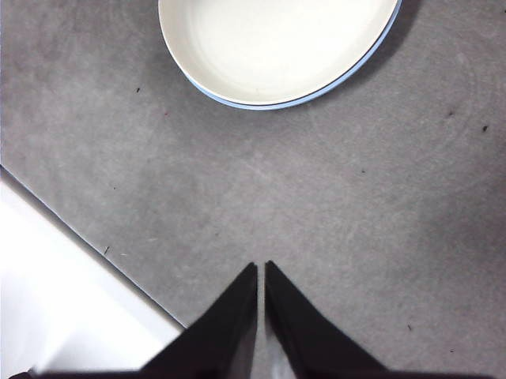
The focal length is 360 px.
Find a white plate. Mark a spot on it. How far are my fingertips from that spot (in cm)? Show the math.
Where the fingertips would meet: at (262, 273), depth ≈ 12.3 cm
White plate: at (262, 54), depth ≈ 31.1 cm
Forward = object depth − fingertip depth = 31.1 − 12.3 = 18.8 cm
Right of the fingertips ≈ 0.2 cm
Down from the fingertips ≈ -14.6 cm
Straight-line distance = √(forward² + right² + down²) = √(18.8² + 0.2² + (-14.6)²) = 23.8 cm
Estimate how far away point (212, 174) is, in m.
0.316
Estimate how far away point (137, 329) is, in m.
0.317
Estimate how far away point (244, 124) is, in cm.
31.2
